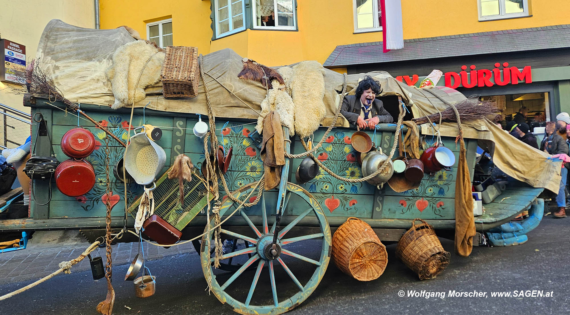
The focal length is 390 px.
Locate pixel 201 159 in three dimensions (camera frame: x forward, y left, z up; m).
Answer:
(3.35, 0.72, -0.02)

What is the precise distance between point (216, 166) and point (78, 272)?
311 cm

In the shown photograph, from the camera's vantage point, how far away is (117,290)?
4.20m

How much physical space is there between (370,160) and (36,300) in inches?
144

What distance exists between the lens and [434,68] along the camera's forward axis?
30.7 ft

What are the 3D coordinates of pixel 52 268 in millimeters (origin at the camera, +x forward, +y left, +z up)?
(5328, 3196, -1521)

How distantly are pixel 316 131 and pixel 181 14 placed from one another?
30.2 ft

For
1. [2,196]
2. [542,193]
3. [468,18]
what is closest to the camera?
[2,196]

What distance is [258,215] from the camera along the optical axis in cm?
351

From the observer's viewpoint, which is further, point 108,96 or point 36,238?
point 36,238

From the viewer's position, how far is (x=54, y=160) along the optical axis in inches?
117

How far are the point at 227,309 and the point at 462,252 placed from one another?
7.85 feet

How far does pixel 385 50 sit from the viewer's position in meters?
9.31

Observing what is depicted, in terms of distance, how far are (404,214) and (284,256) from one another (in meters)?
1.99

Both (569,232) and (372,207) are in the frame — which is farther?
(569,232)

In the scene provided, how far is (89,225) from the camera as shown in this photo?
3098mm

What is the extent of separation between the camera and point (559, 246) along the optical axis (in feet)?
15.4

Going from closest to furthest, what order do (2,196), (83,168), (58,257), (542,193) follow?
(83,168)
(2,196)
(542,193)
(58,257)

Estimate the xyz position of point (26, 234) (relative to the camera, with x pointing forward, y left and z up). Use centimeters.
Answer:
(315, 210, -62)

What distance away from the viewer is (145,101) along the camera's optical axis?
10.6 feet

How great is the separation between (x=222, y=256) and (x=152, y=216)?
638mm

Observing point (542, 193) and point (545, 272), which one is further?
point (542, 193)

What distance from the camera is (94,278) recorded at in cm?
314
